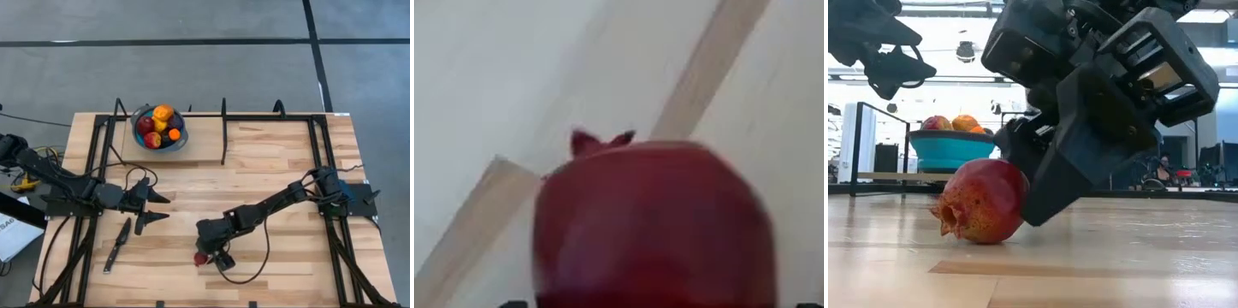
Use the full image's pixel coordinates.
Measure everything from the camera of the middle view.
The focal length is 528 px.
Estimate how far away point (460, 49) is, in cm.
14.7
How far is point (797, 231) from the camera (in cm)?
11.6
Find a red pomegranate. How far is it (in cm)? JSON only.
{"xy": [654, 264], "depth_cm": 8.8}
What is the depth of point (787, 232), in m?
0.116
